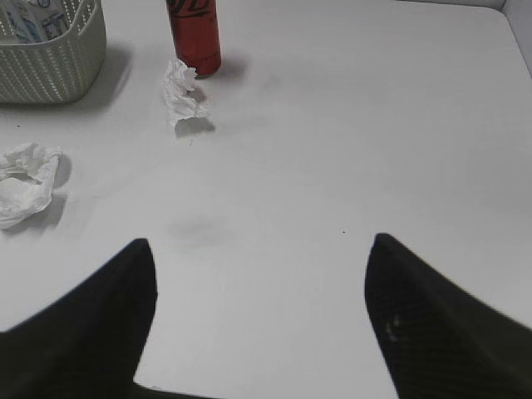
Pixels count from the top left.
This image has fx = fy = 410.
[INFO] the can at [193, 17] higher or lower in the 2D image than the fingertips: higher
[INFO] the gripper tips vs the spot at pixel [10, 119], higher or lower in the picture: lower
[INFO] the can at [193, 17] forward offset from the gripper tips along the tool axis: 39.3 cm
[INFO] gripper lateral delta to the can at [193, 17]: 7.1 cm to the left
